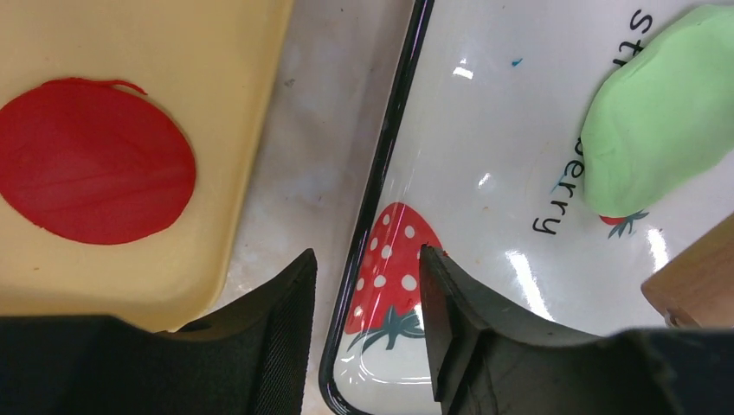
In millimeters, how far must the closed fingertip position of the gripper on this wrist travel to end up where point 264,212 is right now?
52

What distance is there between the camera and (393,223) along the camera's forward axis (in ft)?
0.576

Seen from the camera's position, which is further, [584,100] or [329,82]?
[584,100]

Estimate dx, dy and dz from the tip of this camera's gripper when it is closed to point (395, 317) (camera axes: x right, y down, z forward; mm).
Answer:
(12, 39, 47)

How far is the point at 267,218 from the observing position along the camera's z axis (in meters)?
0.164

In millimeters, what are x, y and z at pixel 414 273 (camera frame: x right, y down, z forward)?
(21, 33, 188)

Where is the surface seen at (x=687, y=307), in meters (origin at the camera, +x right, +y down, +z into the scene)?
(0.123, 0.039, 0.144)

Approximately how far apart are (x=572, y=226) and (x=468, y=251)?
0.195 feet

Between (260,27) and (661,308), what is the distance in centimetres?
19.7

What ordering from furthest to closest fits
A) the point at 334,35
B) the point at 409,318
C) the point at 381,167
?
1. the point at 409,318
2. the point at 381,167
3. the point at 334,35

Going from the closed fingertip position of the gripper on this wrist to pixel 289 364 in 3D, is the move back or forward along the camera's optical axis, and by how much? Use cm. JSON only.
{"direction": "back", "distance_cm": 5.4}

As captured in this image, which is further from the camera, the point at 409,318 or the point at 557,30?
the point at 409,318

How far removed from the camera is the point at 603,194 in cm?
18.5

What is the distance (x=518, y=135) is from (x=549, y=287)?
9.4 cm

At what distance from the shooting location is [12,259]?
146 millimetres

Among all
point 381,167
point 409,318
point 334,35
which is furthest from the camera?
point 409,318

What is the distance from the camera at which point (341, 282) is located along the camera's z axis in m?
0.184

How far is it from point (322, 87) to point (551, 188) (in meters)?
0.122

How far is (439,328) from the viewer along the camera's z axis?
0.373 feet

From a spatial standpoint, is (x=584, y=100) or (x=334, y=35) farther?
(x=584, y=100)

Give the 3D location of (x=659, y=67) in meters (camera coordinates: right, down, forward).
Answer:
(0.130, -0.064, 0.168)

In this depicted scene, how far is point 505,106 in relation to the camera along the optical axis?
0.542 feet

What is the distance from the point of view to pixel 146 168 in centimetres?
14.1

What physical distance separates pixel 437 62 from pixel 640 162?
0.116 m

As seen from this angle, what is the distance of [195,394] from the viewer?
0.171 feet

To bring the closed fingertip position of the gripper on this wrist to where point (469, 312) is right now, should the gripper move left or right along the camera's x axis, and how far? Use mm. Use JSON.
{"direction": "right", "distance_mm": 23}

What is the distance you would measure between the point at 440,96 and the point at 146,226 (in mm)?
131
